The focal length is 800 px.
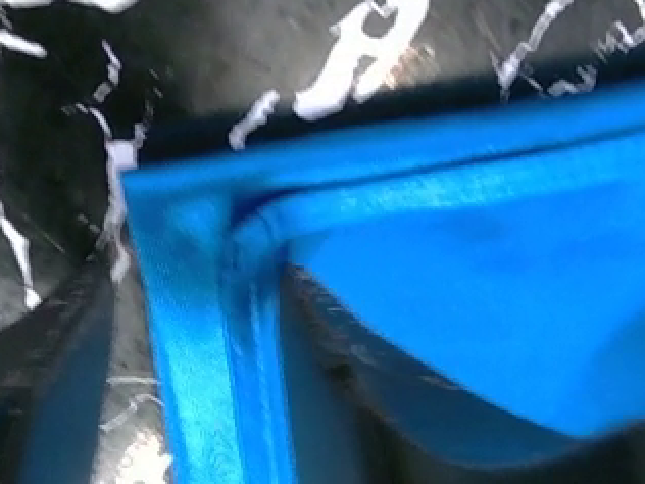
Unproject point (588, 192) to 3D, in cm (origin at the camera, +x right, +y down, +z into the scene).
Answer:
(5.3, -1.0, 17.1)

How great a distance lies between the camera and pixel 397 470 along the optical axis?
6.3 cm

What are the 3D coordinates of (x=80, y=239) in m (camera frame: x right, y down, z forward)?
(-0.044, 0.000, 0.141)

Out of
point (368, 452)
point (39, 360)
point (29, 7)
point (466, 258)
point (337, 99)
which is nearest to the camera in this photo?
point (368, 452)

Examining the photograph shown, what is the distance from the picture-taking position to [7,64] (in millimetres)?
119

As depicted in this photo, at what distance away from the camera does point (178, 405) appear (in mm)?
159

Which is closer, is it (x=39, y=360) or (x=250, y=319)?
(x=39, y=360)

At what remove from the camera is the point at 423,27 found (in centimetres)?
14.3

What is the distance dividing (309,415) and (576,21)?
3.70 inches

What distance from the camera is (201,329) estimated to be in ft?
0.499

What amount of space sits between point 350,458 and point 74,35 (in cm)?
7.9

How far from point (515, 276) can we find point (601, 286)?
0.075ft

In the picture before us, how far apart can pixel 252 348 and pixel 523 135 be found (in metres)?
0.066

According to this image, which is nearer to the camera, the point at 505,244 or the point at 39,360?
the point at 39,360

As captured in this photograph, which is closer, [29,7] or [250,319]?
[29,7]

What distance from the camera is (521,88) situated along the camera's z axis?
15.8cm

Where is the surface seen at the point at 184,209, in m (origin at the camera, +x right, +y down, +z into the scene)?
(-0.024, -0.006, 0.139)

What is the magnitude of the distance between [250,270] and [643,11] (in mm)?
90

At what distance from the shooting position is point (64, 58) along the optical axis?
12.2cm

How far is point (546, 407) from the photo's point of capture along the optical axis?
0.207 m

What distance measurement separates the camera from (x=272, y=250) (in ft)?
0.489

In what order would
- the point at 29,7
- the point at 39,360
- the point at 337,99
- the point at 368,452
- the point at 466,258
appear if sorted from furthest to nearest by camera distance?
the point at 466,258 > the point at 337,99 > the point at 29,7 > the point at 39,360 > the point at 368,452
